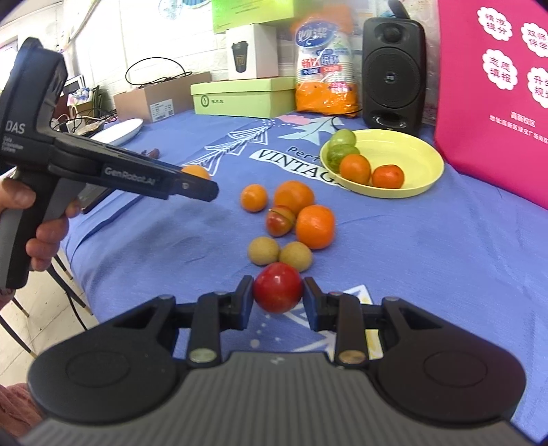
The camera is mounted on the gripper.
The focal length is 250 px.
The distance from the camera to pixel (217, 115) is 632 mm.
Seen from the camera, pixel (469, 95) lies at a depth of 266 mm.
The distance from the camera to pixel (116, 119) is 831 mm.
